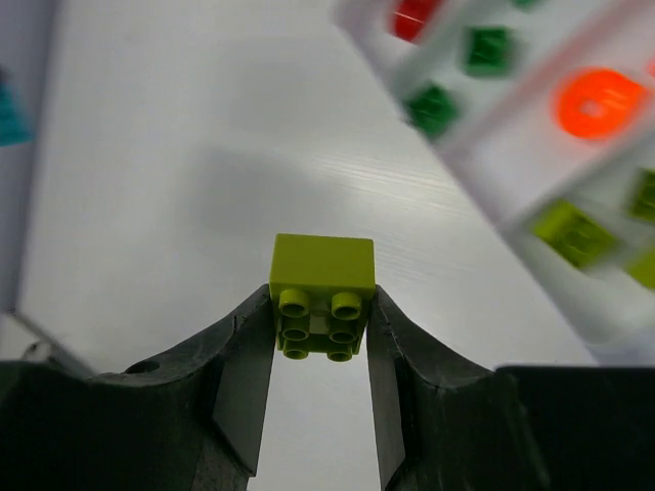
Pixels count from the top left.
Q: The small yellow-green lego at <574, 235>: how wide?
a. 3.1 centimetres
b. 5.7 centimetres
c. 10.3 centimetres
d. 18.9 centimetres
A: a. 3.1 centimetres
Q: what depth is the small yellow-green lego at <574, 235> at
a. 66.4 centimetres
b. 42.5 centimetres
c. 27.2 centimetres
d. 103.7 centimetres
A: c. 27.2 centimetres
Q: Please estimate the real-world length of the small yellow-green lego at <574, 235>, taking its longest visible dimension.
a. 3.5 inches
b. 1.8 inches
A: b. 1.8 inches
